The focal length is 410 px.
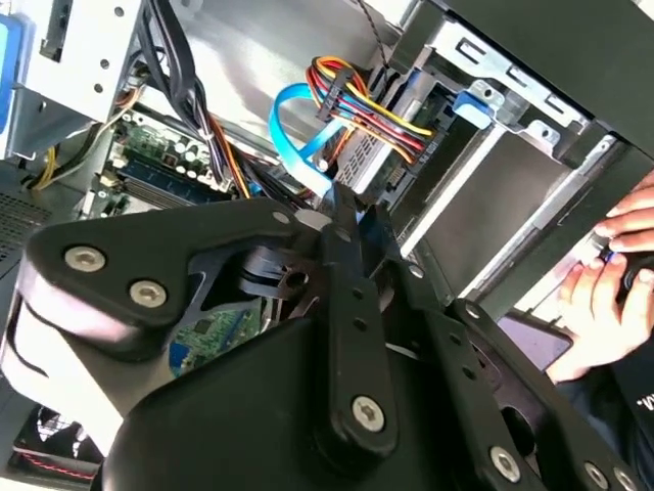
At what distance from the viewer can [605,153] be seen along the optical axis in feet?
0.593

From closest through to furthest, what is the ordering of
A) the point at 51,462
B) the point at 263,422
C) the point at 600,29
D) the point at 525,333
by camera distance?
the point at 263,422 < the point at 600,29 < the point at 51,462 < the point at 525,333

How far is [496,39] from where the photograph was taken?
0.149 m

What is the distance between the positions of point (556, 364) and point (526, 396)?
521 mm

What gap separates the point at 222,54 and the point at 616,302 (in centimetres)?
42.5

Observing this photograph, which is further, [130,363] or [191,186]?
[191,186]

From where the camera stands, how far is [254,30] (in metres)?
0.296

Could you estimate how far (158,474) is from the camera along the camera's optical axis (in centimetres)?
5.0

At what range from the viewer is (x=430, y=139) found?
0.180 meters

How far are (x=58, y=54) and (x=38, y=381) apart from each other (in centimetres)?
13.4

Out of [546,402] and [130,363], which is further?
[546,402]

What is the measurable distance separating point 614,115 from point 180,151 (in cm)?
27.8

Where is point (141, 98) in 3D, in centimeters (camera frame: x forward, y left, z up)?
(30.8, 14.1, 11.1)

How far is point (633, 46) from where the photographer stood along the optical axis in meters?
0.153

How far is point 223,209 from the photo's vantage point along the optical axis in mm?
102

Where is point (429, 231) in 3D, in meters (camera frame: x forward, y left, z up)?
(0.326, -0.084, 0.009)

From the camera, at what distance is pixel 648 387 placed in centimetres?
48.5

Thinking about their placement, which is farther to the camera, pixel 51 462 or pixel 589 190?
pixel 51 462

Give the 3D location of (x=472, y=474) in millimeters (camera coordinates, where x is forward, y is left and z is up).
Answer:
(63, -23, -36)

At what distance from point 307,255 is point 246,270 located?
0.017 m

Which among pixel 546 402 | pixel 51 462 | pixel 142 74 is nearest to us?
pixel 546 402

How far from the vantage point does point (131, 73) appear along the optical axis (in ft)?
0.877
